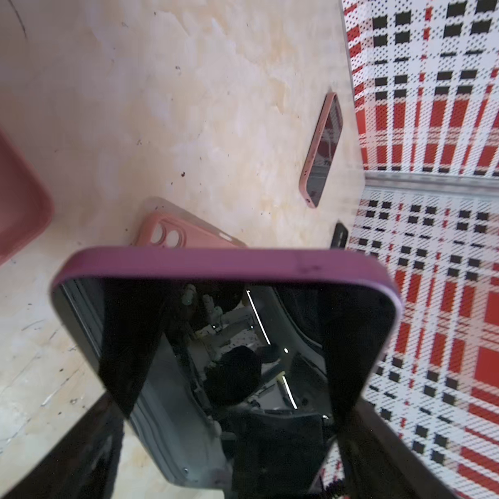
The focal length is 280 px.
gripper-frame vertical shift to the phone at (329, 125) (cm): up 5.1
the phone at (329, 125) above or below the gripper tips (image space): above
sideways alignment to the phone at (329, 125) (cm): right 14.8
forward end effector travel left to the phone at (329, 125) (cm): 37.8
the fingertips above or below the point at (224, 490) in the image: above
